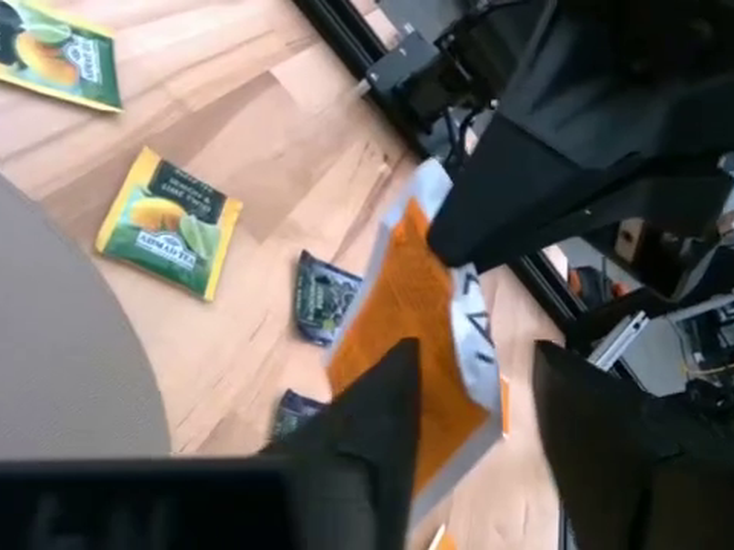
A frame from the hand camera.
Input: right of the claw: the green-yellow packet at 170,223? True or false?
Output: False.
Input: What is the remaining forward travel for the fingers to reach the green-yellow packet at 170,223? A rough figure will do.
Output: ~18 centimeters.
